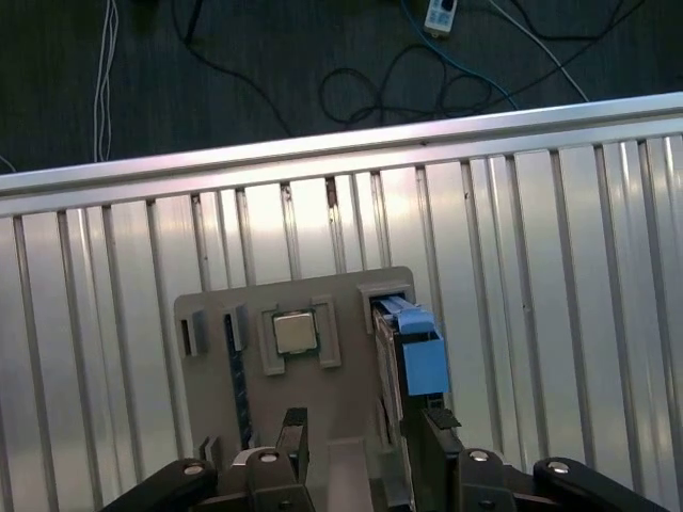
(1) What is the true 3D distance from the processor chip at [292, 333] to the rail at [321, 150]? Give it in mm.
Solution: 159
(2) Could you estimate how far the rail at [321, 150] is from the camera? Give it in mm.
Solution: 371
(3) In this picture, how far from the camera is the processor chip at [292, 333]? Give it in mm.
Solution: 351
(4) Is the spot at pixel [372, 152] further back in the scene than the spot at pixel [430, 348]? (Y/N)
Solution: Y.
(5) Say which is nearer to the lens: the spot at pixel [431, 325] or the spot at pixel [564, 474].
Solution: spot at pixel [564, 474]
(6) Tell me how far into the scene the spot at pixel [144, 488] sits, measured from the camera. Give it in mm.
Solution: 97
